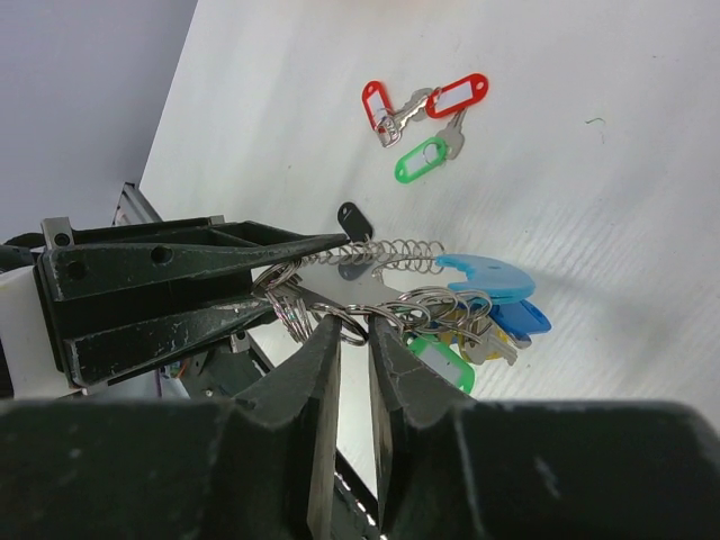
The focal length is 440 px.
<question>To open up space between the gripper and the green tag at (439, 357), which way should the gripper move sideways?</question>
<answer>left</answer>
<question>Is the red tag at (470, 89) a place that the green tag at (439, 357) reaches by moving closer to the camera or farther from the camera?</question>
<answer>farther</answer>
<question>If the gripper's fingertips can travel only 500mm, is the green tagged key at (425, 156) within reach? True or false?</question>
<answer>true</answer>
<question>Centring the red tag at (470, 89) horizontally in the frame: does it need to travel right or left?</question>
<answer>left</answer>
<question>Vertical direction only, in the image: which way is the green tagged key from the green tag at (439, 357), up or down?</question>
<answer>up</answer>
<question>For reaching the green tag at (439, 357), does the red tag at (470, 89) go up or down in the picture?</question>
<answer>down</answer>
